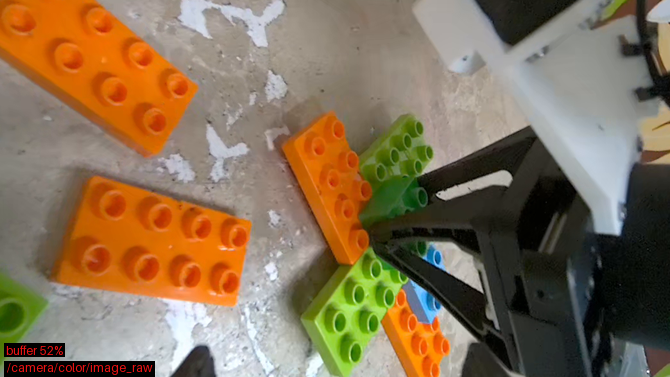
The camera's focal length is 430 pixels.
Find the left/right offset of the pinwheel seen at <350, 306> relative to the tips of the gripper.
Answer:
right: 0.4 centimeters
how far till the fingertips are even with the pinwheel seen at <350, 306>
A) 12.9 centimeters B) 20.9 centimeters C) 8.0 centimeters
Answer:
C
